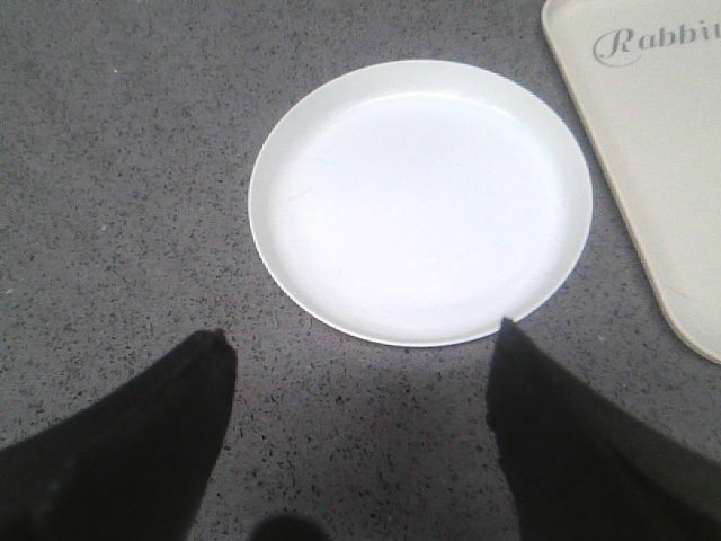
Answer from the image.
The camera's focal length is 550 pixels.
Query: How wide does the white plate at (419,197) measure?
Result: 18.2 centimetres
